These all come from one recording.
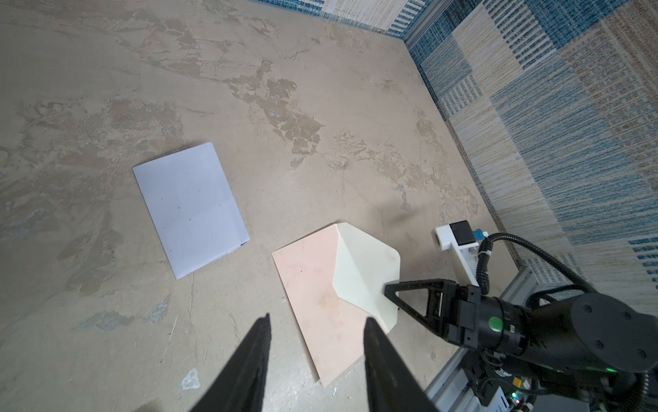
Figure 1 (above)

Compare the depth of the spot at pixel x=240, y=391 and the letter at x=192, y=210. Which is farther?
Probably the letter at x=192, y=210.
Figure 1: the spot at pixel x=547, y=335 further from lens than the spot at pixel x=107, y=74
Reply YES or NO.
NO
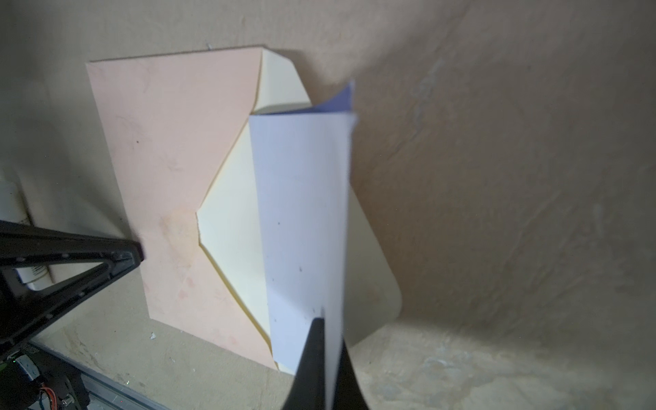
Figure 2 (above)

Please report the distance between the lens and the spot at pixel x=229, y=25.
It's roughly 93 millimetres from the lens.
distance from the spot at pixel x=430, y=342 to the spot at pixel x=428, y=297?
The distance is about 22 millimetres.
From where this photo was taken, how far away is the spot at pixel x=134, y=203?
145 millimetres, roughly.
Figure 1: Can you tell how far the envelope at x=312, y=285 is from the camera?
319 millimetres, roughly.
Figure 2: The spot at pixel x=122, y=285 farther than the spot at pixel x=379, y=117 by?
The spot at pixel x=122, y=285 is farther by 96 millimetres.
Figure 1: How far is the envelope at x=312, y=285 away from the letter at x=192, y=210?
approx 178 millimetres
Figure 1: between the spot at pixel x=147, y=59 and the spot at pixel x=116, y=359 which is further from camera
That would be the spot at pixel x=147, y=59.
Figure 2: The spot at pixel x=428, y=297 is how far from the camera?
Looks like 96 millimetres.
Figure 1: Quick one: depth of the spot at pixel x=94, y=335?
Roughly 207 millimetres from the viewpoint.
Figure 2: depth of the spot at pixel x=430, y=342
Approximately 102 millimetres.
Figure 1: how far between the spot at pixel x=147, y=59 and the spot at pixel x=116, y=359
336 millimetres
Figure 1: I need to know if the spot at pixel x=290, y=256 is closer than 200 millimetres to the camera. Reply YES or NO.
NO
